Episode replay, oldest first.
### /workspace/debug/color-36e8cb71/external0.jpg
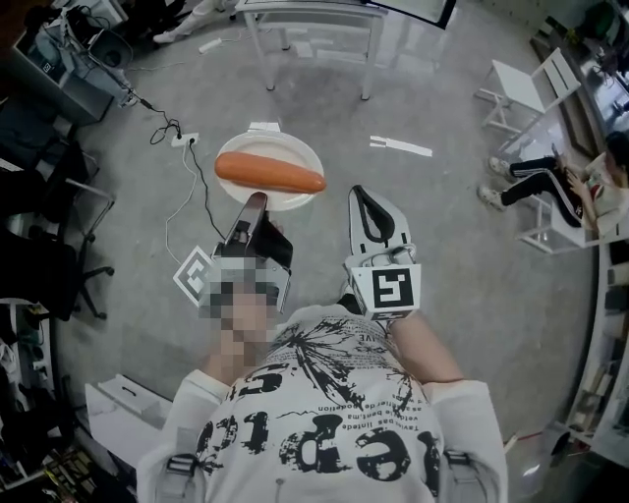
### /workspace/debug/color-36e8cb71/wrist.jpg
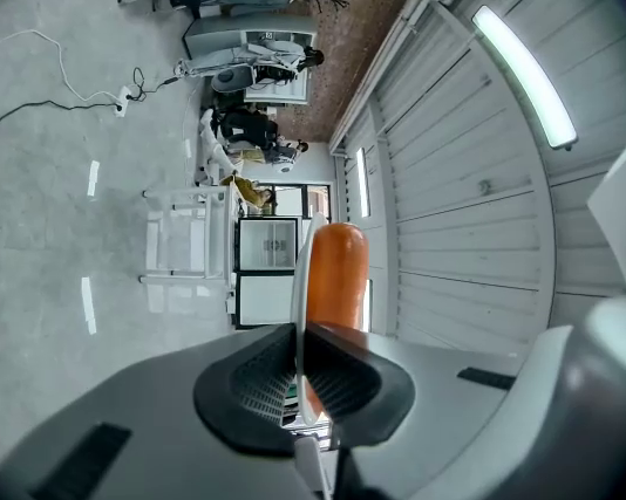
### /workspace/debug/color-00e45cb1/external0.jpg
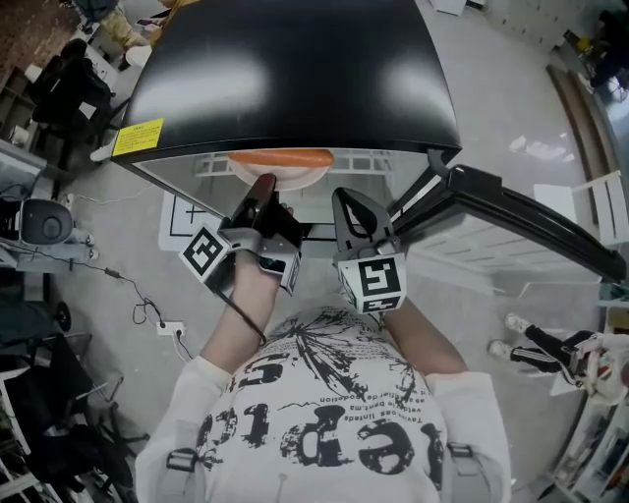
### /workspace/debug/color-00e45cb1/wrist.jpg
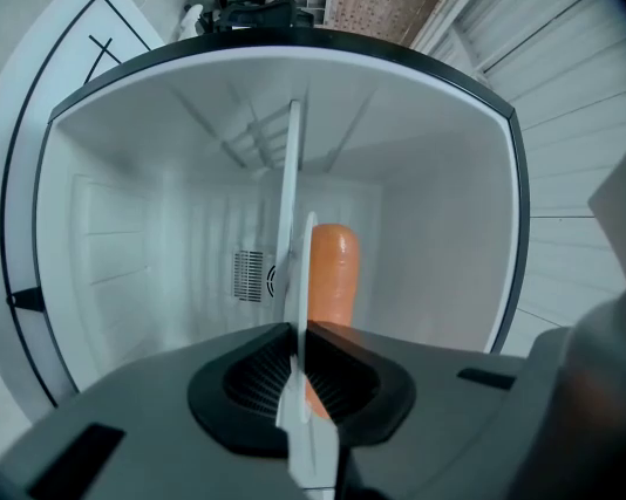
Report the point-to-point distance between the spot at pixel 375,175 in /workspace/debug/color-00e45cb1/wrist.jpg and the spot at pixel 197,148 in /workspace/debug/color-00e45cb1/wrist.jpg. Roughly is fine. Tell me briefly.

0.2 metres or so.

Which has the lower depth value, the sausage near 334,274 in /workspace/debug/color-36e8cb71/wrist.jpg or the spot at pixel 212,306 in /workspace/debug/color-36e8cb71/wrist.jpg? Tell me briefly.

Looks like the sausage near 334,274 in /workspace/debug/color-36e8cb71/wrist.jpg.

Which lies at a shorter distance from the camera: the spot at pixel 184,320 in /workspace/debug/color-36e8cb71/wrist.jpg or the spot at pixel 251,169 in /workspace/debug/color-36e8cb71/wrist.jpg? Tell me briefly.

Closer: the spot at pixel 184,320 in /workspace/debug/color-36e8cb71/wrist.jpg

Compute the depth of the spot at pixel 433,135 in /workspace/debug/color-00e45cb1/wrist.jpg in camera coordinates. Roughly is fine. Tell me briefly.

Around 0.1 metres.

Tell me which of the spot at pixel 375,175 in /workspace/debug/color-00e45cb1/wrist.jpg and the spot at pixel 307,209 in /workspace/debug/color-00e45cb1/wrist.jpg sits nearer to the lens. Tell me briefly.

The spot at pixel 375,175 in /workspace/debug/color-00e45cb1/wrist.jpg is closer to the camera.

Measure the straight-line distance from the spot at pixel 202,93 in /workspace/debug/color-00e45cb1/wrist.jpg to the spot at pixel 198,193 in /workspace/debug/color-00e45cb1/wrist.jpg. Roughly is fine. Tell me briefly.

roughly 0.2 metres

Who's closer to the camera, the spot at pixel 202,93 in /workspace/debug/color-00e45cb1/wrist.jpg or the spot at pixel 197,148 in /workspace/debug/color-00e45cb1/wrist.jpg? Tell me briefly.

Looks like the spot at pixel 202,93 in /workspace/debug/color-00e45cb1/wrist.jpg.

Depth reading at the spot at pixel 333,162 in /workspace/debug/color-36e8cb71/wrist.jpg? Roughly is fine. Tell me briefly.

It's 4.1 metres away.

